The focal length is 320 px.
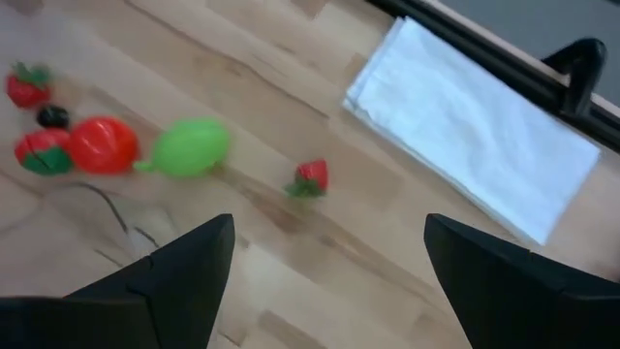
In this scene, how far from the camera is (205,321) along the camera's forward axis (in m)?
0.078

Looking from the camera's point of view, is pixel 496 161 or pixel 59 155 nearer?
pixel 59 155

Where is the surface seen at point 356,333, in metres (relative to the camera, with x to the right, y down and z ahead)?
(0.045, 0.150, 0.296)

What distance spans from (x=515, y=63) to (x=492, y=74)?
0.073ft

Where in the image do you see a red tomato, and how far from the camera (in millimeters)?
[103,144], 272 millimeters

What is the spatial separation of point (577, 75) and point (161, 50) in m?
0.411

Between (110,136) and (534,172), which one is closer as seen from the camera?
(110,136)

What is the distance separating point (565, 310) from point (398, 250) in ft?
0.827

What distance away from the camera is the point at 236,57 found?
1.060 ft

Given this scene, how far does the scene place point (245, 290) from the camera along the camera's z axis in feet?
0.981

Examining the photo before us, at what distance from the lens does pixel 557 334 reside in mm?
62

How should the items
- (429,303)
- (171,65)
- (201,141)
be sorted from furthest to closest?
1. (171,65)
2. (429,303)
3. (201,141)

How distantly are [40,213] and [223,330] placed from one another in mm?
211

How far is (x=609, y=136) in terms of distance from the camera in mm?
308

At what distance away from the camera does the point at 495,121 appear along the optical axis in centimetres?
31.2

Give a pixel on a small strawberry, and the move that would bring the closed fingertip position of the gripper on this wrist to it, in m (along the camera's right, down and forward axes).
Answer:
(310, 177), offset (-0.009, -0.015, 0.169)

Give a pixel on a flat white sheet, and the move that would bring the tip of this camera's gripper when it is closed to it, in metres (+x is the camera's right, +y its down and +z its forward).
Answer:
[479,126], offset (0.159, -0.066, 0.203)

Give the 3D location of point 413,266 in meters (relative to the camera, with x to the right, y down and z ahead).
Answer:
(0.101, 0.089, 0.304)

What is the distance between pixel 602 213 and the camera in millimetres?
311

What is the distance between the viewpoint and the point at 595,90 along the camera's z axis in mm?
338
